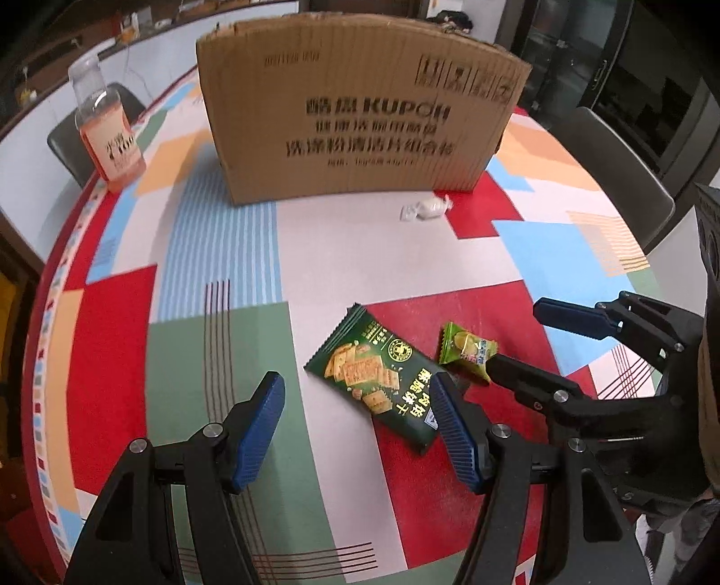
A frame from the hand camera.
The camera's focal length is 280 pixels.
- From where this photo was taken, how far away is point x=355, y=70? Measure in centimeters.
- 12.4 cm
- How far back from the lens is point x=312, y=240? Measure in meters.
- 0.204 m
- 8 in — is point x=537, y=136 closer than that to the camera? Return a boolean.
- False
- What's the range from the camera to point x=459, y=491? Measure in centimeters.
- 13.1 cm
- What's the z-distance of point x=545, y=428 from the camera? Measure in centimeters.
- 15.0 cm
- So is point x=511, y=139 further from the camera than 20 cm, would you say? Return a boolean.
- True
